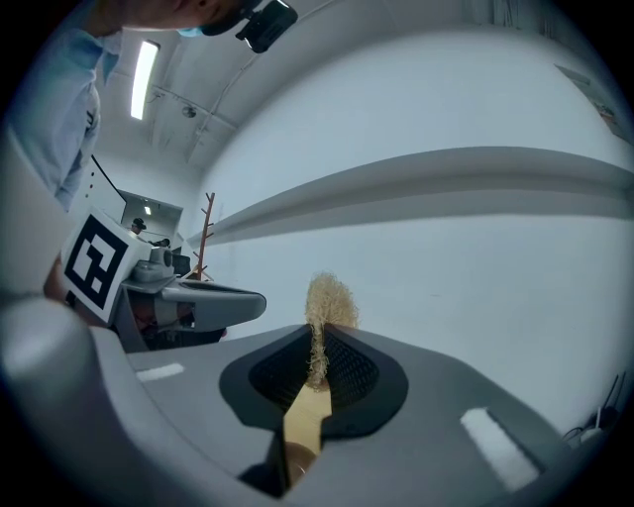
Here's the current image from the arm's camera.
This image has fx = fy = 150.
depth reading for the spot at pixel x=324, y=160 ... 22 inches.
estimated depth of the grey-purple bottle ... Can't see any grey-purple bottle.
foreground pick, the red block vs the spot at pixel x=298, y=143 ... No red block in view.
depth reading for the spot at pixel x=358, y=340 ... 3 inches.
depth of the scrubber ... 4 inches.
